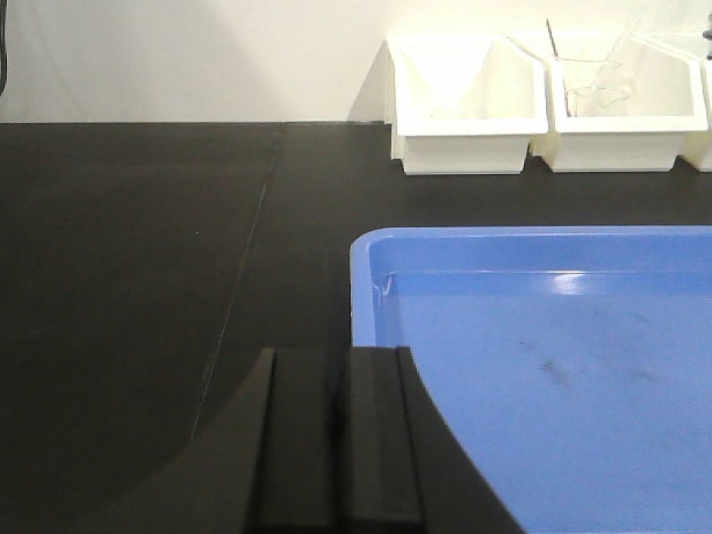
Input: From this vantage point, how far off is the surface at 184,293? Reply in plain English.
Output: The surface at 184,293 is at a depth of 43.9 cm.
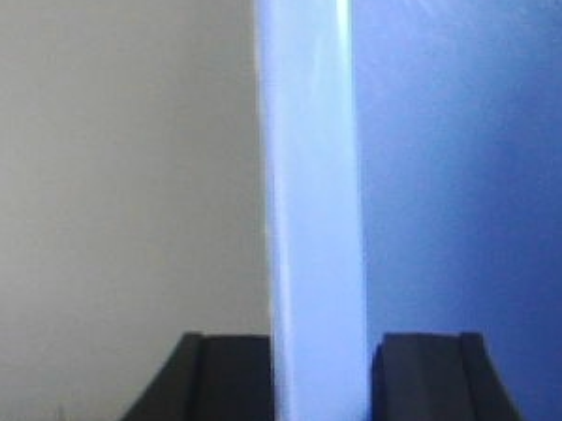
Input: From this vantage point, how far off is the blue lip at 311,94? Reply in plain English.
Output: The blue lip at 311,94 is at a depth of 11.1 cm.
